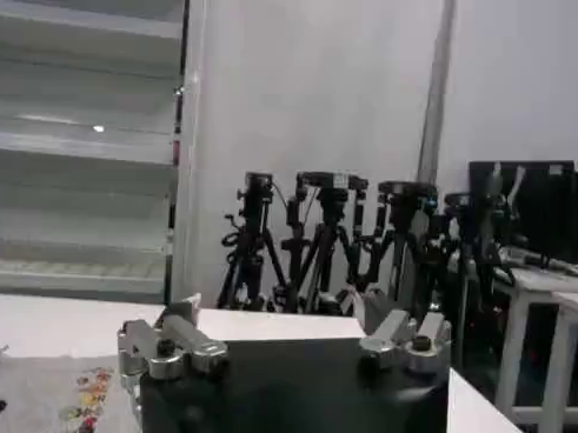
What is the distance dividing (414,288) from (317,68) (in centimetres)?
103.1

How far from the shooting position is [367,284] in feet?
4.817

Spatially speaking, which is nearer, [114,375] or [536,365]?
[114,375]

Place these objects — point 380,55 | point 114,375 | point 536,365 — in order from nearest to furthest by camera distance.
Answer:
point 114,375 → point 536,365 → point 380,55

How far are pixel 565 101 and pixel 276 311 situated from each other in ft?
5.886

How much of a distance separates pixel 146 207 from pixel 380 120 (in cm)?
110.4

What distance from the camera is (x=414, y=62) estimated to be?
1822 mm

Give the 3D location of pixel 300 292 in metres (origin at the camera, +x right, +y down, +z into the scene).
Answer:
(0.038, 0.255, 1.313)

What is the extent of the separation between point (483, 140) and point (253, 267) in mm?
1389

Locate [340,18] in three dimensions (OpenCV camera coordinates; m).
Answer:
(0.227, -0.873, 1.740)

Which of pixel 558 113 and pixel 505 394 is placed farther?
pixel 558 113

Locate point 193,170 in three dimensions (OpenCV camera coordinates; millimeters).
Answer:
(-402, -195, 1629)

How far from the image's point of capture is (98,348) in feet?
1.710

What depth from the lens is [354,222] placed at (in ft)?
4.818

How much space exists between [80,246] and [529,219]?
1.687 m

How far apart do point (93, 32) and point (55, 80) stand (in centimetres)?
36.6

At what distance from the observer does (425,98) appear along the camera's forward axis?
1.846 metres

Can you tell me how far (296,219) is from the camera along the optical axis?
126.9cm

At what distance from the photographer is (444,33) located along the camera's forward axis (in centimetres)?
183.0

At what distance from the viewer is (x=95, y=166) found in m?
1.367

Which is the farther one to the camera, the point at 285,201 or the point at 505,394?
the point at 285,201

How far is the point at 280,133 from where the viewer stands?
1.729 m

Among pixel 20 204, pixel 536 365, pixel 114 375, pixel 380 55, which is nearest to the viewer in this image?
pixel 114 375
